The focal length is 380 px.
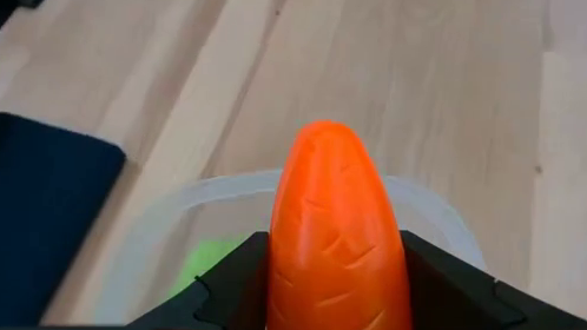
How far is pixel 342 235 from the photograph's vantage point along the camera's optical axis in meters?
0.085

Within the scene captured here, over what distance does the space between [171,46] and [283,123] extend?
115 millimetres

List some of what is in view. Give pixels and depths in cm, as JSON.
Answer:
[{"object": "carrot", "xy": [335, 251], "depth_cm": 8.4}]

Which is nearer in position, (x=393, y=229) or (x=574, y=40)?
(x=393, y=229)

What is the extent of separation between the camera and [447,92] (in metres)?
0.249

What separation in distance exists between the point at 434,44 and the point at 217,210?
187mm

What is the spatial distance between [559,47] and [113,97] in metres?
0.310

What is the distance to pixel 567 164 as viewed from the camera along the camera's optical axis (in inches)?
8.59

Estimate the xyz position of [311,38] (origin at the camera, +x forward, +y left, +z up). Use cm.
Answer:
(28.3, -1.3, 9.2)

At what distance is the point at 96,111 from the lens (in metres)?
0.273

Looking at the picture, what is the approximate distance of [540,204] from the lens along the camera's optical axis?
0.686ft

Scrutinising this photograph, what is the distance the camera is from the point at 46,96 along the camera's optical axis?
0.285 metres

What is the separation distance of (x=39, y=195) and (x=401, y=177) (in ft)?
0.721

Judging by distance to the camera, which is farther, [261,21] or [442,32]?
[261,21]

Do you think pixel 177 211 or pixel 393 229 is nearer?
pixel 393 229

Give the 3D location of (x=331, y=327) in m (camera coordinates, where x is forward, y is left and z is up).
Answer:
(0.081, -0.008, -0.035)

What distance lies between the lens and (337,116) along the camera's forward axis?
250 mm

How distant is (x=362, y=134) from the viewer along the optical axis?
0.241m
